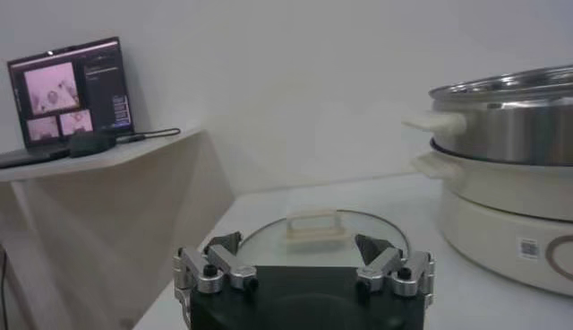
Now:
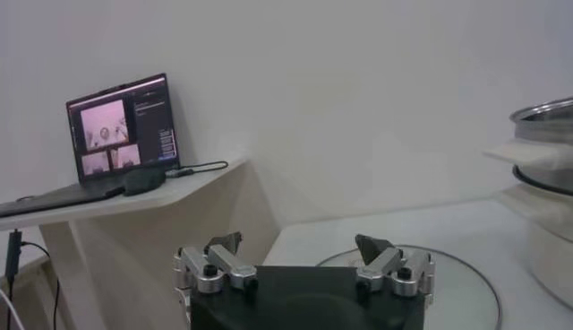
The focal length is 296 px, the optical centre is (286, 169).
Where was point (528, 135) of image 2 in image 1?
[440, 107]
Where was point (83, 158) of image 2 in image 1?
[29, 122]
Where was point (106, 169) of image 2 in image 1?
[56, 134]
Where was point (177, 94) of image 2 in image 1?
[131, 59]
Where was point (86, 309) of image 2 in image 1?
[35, 277]
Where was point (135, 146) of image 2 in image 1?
[87, 112]
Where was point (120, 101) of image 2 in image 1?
[69, 64]
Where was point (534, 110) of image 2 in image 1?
[451, 89]
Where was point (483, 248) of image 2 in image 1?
[410, 212]
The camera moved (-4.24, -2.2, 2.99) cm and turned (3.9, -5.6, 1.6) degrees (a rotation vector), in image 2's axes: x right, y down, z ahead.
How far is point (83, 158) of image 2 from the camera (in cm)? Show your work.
Match in image 1: (29, 122)
Lens distortion: small
Without the rotation = (29, 122) rotated by (-3.9, 5.6, -1.6) degrees = (77, 151)
Disparity in y = 151 - 158 = -7 px, too small to triangulate
Depth by eye: about 91.5 cm
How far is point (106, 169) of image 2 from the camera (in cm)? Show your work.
Match in image 1: (56, 134)
Lens distortion: small
Without the rotation = (56, 134) rotated by (-3.9, 5.6, -1.6) degrees = (100, 162)
Disparity in y = 162 - 169 = -7 px, too small to triangulate
Depth by eye: about 88.6 cm
